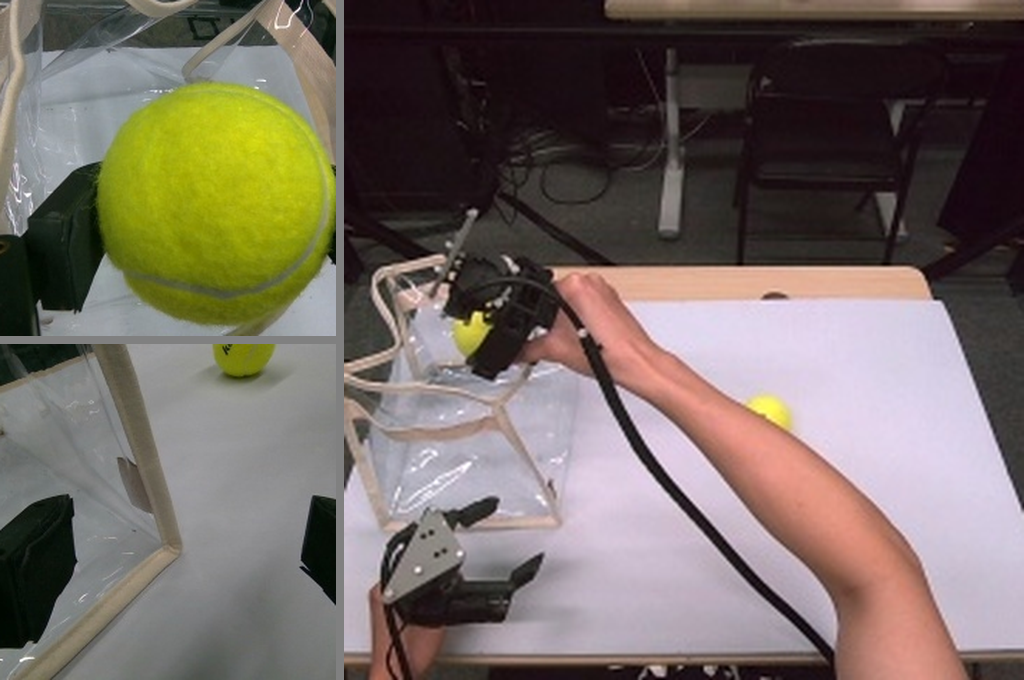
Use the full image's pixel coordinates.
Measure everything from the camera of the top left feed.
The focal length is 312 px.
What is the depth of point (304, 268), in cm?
7.1
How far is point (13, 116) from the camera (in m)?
0.105
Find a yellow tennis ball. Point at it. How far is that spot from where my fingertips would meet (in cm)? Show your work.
Where the fingertips would meet: pixel (208, 182), depth: about 11.2 cm
Yellow tennis ball: pixel (215, 203), depth: about 6.8 cm
Forward = object depth - fingertip depth = 6.8 - 11.2 = -4.4 cm
Right of the fingertips: about -0.2 cm
Down from the fingertips: about 0.2 cm
Distance = sqrt(forward^2 + right^2 + down^2) = sqrt((-4.4)^2 + (-0.2)^2 + 0.2^2) = 4.4 cm
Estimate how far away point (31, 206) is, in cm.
28.7
